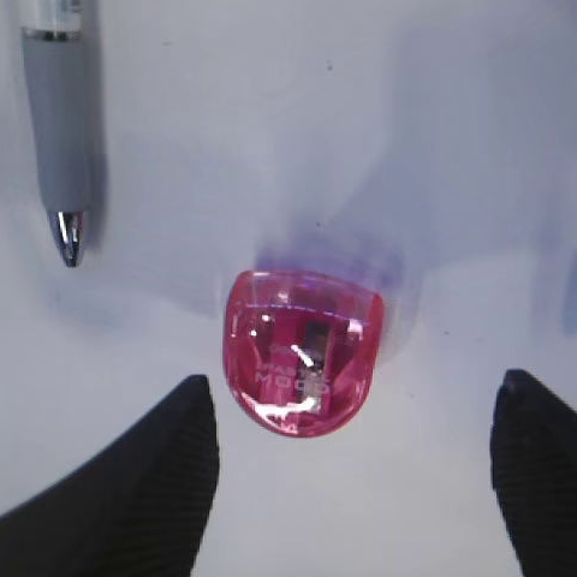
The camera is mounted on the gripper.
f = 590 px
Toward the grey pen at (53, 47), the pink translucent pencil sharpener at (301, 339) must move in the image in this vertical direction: up.
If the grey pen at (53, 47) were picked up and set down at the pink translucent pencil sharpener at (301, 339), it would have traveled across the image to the right.
